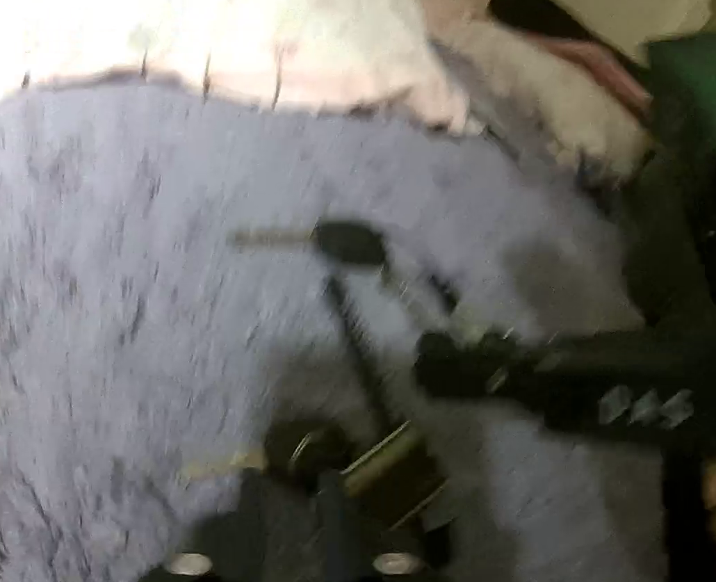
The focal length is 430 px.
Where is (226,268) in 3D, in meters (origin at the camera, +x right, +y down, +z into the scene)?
(-0.057, -0.011, 0.181)

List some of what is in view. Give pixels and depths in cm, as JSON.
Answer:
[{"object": "brass padlock", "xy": [394, 475], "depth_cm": 13.9}]

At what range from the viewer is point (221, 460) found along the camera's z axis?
0.130m

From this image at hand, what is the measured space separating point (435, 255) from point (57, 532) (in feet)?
0.737

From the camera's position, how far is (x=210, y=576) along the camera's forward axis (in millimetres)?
62

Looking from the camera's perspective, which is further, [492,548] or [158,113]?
[158,113]

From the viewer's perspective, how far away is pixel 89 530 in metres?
0.097

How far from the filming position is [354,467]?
13.8 cm

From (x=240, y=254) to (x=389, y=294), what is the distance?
0.074 metres

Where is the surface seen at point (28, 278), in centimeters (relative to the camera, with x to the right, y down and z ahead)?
(-13.5, -1.2, 14.0)

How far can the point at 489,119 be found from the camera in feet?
1.404

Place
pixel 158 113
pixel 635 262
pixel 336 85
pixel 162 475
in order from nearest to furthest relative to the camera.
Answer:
pixel 162 475 < pixel 158 113 < pixel 336 85 < pixel 635 262

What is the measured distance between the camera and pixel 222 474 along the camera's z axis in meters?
0.127

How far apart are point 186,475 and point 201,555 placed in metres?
0.060

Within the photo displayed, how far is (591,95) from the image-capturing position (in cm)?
50.1

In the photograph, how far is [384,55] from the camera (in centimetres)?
31.8

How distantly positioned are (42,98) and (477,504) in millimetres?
357

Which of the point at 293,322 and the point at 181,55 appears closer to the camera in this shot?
the point at 293,322
